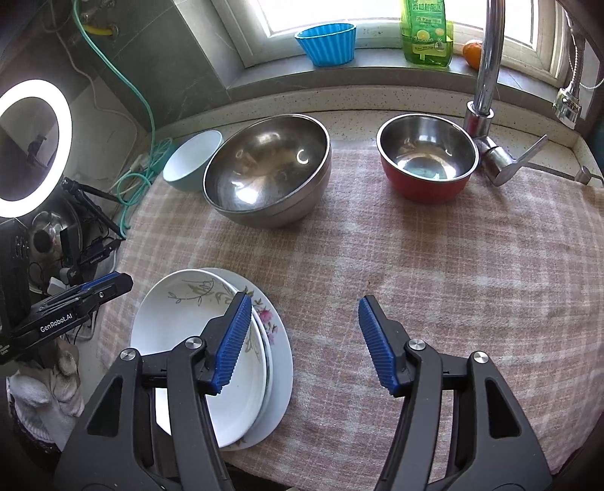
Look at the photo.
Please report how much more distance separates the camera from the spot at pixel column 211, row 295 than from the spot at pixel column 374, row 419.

6.0 cm.

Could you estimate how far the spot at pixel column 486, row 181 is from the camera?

About 21.8 cm from the camera.

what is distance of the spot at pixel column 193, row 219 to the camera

It's about 31.9 cm away.

